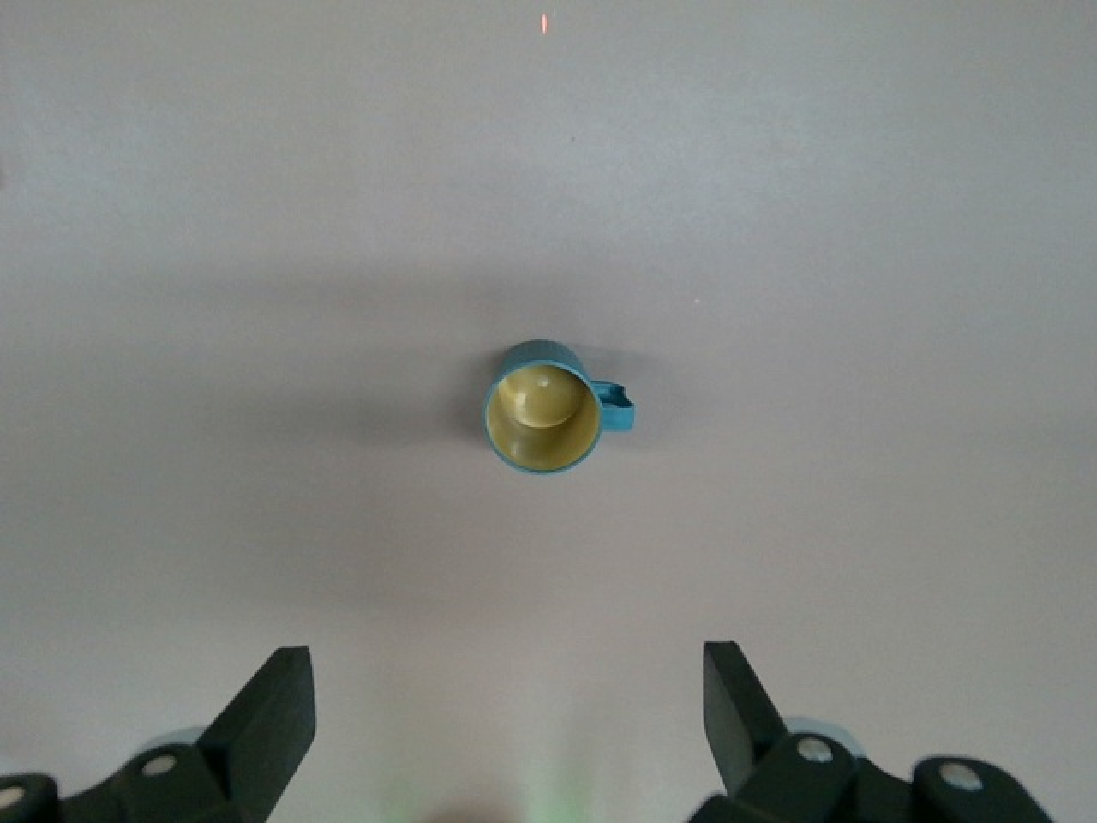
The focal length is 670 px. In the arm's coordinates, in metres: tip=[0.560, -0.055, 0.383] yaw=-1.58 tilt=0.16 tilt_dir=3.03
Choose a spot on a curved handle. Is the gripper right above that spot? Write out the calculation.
Curved handle: at (619, 412)
Going straight down, the gripper lands at: (541, 362)
Gap right in the picture ≈ 0.056 m
Gap up in the picture ≈ -0.023 m
Picture right, in the arm's axes = (cos(yaw), sin(yaw)) = (cos(-1.58), sin(-1.58)) = (-0.009, -1.000)
Picture up, in the arm's axes = (-sin(yaw), cos(yaw)) = (1.000, -0.009)
Move = gap right · picture right + gap up · picture up = 0.056 · (-0.009, -1.000) + (-0.023) · (1.000, -0.009) = (-0.024, -0.056) m
Goal = tip + move = (0.560, -0.055) + (-0.024, -0.056) = (0.536, -0.111) m
Distance to move = √((-0.024)² + (-0.056)²) = 0.061 m
Lined up (within 0.02 m)? 0.061 ≥ 0.02, so no
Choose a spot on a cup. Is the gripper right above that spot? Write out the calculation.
Cup: at (545, 412)
Going straight down, the gripper lands at: (541, 362)
Gap right in the picture ≈ 0.003 m
Gap up in the picture ≈ -0.041 m
Picture right, in the arm's axes = (cos(yaw), sin(yaw)) = (cos(-1.58), sin(-1.58)) = (-0.009, -1.000)
Picture up, in the arm's axes = (-sin(yaw), cos(yaw)) = (1.000, -0.009)
Move = gap right · picture right + gap up · picture up = 0.003 · (-0.009, -1.000) + (-0.041) · (1.000, -0.009) = (-0.041, -0.003) m
Goal = tip + move = (0.560, -0.055) + (-0.041, -0.003) = (0.519, -0.058) m
Distance to move = √((-0.041)² + (-0.003)²) = 0.041 m
Lined up (within 0.02 m)? 0.041 ≥ 0.02, so no
